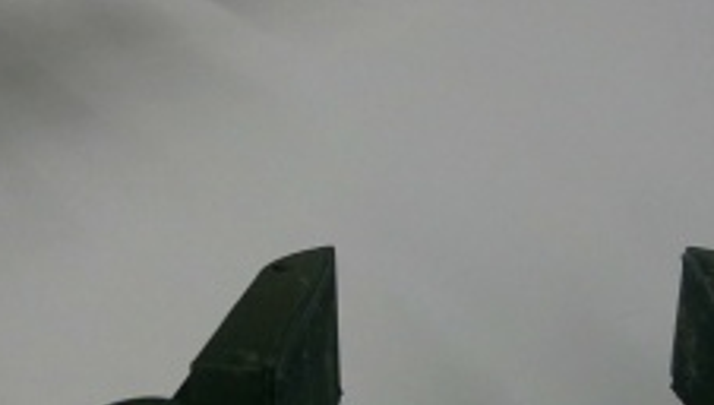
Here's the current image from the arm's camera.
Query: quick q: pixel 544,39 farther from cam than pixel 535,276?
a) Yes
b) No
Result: a) Yes
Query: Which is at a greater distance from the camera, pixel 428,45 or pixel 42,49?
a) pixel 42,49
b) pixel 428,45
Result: a) pixel 42,49
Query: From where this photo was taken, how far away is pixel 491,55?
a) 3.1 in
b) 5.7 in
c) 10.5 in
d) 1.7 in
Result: c) 10.5 in
